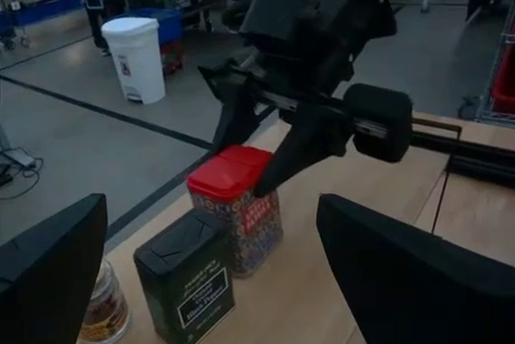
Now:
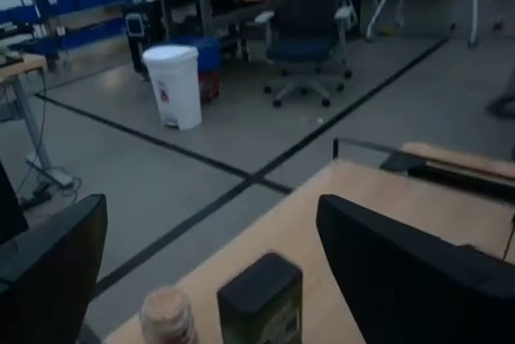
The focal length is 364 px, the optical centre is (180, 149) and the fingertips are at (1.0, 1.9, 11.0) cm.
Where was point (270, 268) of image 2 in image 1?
[191, 226]
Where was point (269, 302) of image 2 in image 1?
[187, 261]
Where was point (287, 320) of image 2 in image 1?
[214, 278]
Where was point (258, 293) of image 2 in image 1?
[176, 253]
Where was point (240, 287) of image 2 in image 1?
[155, 247]
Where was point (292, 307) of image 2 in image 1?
[219, 265]
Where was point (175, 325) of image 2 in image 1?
[98, 291]
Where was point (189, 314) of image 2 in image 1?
[112, 278]
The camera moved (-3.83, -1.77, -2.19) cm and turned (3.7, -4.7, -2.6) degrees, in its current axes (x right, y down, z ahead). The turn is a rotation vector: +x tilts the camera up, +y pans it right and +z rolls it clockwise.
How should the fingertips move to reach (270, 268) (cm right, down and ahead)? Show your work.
Same point in image 1: (191, 226)
Lens distortion: small
Without the rotation = (191, 226) rotated by (-3.7, 4.7, 2.6) degrees = (217, 253)
Disparity in x = 217 − 270 = -53 px
Pixels from centre = 217 − 180 = 37 px
Depth = (focal length × move right − pixels from centre × move ahead) / disparity = (364 × (-3.83) − 37 × (-2.19)) / (-53) = (-1394.12 − (-81.03)) / (-53) = -1313.09 / (-53) = 24.8 cm
Right of the camera = (x − centre x) × depth / focal length = (270 − 180) × 24.8 / 364 = 6.1 cm
Down from the camera = (y − centre y) × depth / focal length = (268 − 149) × 24.8 / 364 = 8.1 cm
From the fingertips = (right, down, depth) − fingertips = (6.1, 8.1, 24.8) − (1.0, 1.9, 11.0) = (5.1, 6.2, 13.8) cm
Between the fingers? no
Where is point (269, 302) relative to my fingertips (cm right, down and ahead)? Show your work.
Same point in image 1: (187, 261)
Lens distortion: small
Without the rotation = (187, 261) rotated by (-3.7, 4.7, 2.6) degrees = (212, 289)
Disparity in x = 212 − 269 = -57 px
Pixels from centre = 212 − 180 = 32 px
Depth = (focal length × move right − pixels from centre × move ahead) / disparity = (364 × (-3.83) − 32 × (-2.19)) / (-57) = (-1394.12 − (-70.08)) / (-57) = -1324.04 / (-57) = 23.2 cm
Right of the camera = (x − centre x) × depth / focal length = (269 − 180) × 23.2 / 364 = 5.7 cm
Down from the camera = (y − centre y) × depth / focal length = (302 − 149) × 23.2 / 364 = 9.8 cm
From the fingertips = (right, down, depth) − fingertips = (5.7, 9.8, 23.2) − (1.0, 1.9, 11.0) = (4.7, 7.9, 12.2) cm
Between the fingers? no
